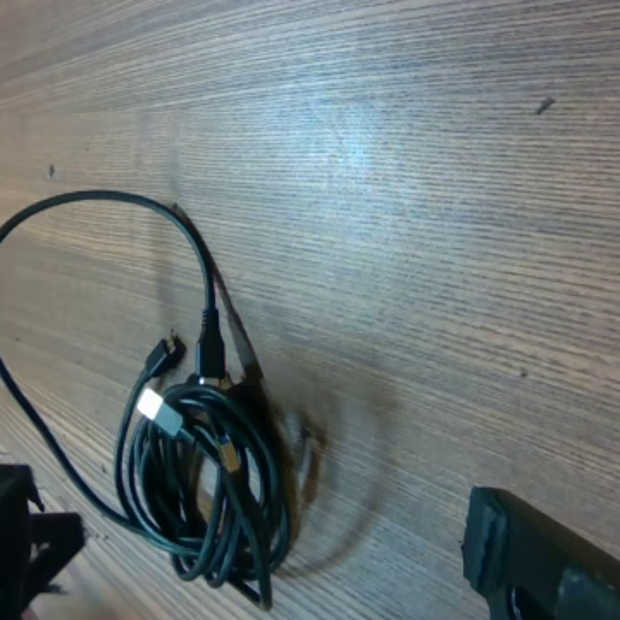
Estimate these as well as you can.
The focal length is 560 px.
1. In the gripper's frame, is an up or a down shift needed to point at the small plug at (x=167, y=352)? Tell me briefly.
The gripper should go down.
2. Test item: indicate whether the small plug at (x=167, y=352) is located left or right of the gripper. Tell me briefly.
The small plug at (x=167, y=352)? left.
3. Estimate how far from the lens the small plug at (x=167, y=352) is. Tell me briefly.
That's 34.1 cm.
